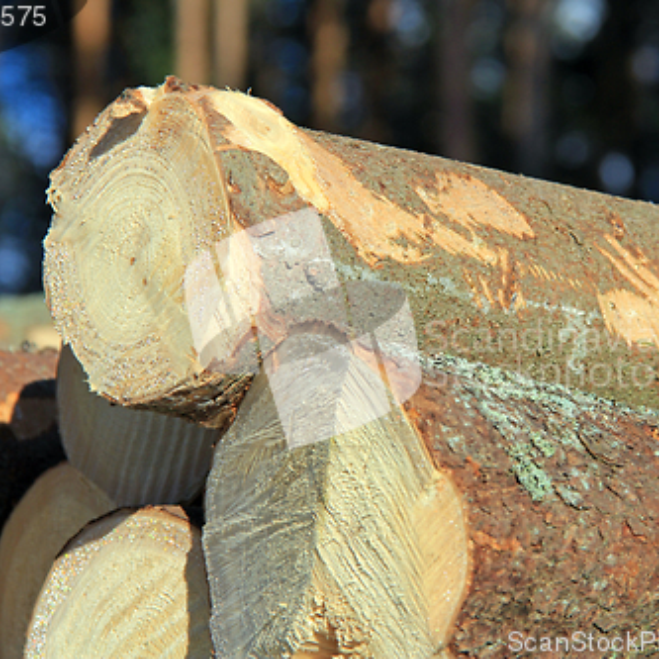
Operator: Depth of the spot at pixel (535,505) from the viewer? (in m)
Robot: 1.11 metres
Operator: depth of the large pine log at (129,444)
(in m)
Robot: 1.37 metres
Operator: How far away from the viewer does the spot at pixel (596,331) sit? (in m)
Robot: 1.36 metres
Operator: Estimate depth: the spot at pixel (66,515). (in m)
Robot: 1.43 metres
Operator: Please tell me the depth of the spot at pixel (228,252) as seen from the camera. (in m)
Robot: 1.18 metres
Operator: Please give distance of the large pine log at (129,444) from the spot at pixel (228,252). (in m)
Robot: 0.29 metres
